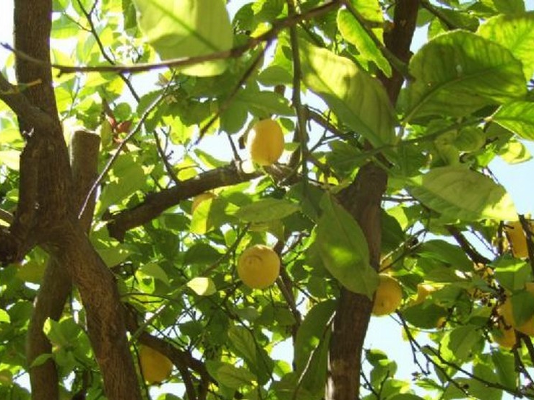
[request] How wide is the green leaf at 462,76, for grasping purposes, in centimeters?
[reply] 8 centimetres
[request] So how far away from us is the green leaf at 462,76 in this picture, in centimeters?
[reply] 111 centimetres
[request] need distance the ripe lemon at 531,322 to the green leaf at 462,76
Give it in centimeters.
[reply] 66 centimetres
